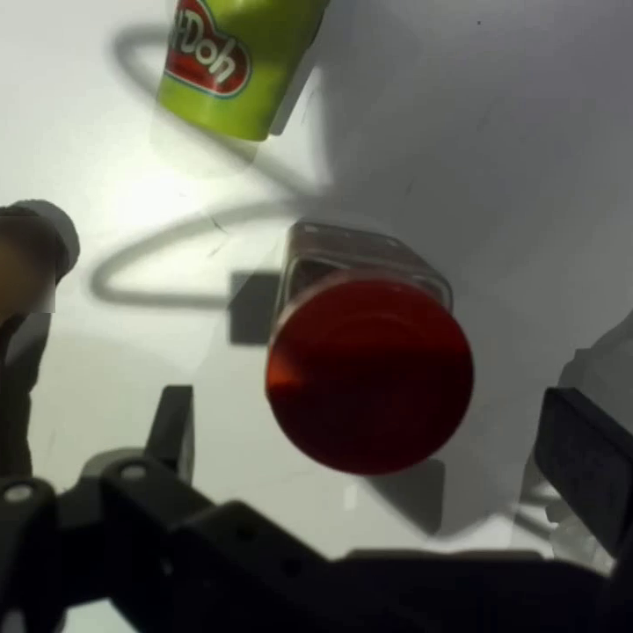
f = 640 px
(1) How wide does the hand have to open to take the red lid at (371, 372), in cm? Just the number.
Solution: 4.2
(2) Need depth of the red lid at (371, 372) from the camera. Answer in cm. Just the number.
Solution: 13.2
